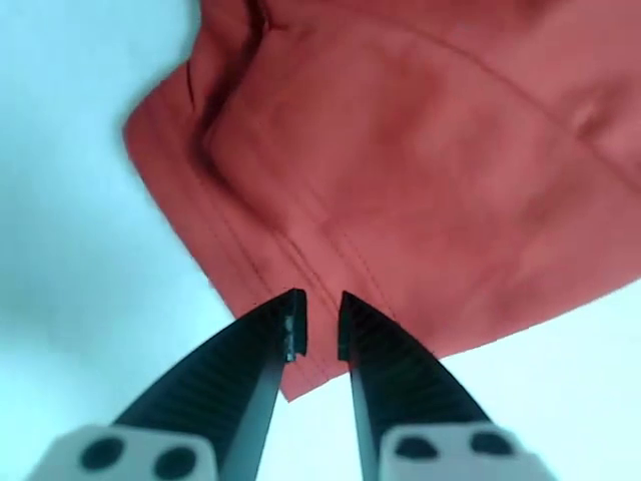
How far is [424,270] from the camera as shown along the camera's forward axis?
15.5 cm

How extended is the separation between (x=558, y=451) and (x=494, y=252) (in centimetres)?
9.3

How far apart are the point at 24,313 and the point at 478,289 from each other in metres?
0.16

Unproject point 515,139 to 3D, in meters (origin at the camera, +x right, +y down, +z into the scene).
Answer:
(0.058, -0.032, 0.142)

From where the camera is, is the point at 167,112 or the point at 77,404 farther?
the point at 77,404

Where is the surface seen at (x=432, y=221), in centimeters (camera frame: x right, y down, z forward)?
(3.4, -0.6, 14.9)

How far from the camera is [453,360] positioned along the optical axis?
16.7 centimetres

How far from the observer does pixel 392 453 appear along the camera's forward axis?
0.241 ft

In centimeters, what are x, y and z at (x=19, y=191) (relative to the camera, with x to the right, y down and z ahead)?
(-9.9, -1.6, 14.4)

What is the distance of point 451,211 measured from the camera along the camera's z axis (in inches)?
5.82

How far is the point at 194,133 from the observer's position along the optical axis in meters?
0.14

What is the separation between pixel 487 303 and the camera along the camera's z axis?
0.16 metres

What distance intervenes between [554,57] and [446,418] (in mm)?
111

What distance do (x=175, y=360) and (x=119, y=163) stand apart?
72mm

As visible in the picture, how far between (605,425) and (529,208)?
0.322ft

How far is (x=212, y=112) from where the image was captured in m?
0.14

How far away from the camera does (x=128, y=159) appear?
0.14 metres

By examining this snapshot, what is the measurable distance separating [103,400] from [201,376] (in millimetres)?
100

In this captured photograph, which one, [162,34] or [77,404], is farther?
[77,404]

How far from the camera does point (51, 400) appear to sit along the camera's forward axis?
0.17 metres

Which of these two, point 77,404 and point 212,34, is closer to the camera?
point 212,34
